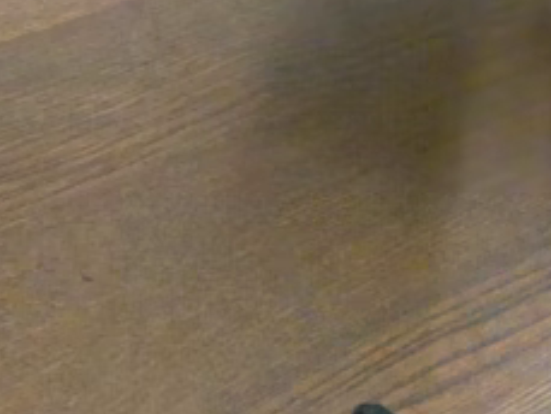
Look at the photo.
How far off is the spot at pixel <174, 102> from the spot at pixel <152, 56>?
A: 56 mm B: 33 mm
B
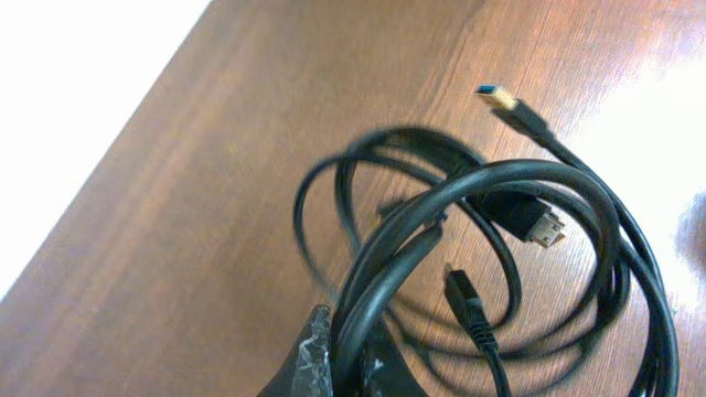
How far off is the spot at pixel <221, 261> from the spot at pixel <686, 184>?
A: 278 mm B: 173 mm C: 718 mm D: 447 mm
D
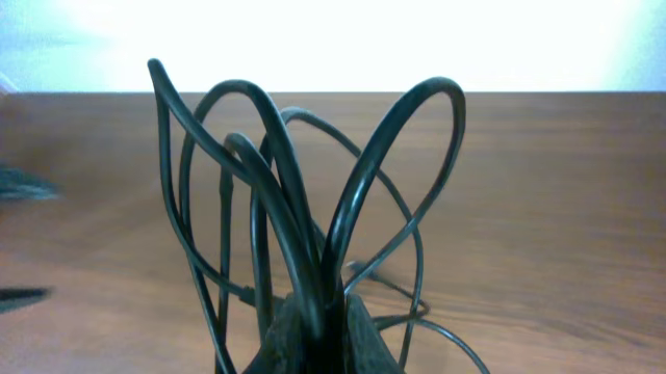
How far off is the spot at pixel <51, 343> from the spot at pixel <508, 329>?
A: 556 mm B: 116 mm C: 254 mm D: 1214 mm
A
